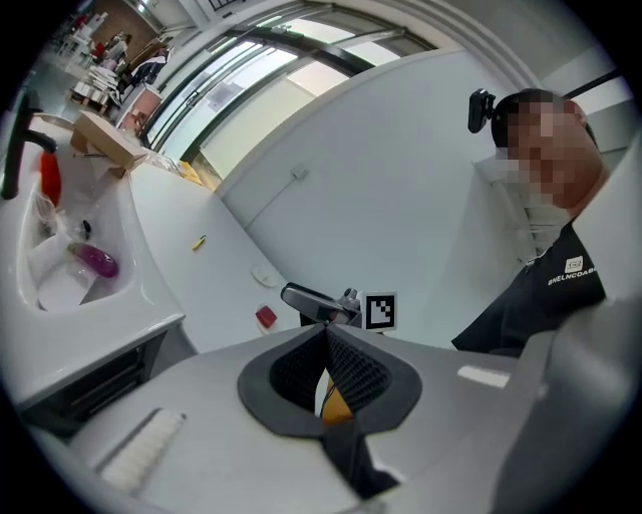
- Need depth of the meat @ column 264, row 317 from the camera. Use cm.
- About 44.1 cm from the camera.
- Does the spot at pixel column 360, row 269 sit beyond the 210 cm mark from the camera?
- no
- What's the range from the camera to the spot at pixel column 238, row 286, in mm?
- 479 mm.
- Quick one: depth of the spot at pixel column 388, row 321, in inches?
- It's about 8.9 in away.
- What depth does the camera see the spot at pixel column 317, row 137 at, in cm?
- It's roughly 84.1 cm from the lens.
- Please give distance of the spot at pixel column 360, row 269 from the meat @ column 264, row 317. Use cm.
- Best guess: 66.4 cm.
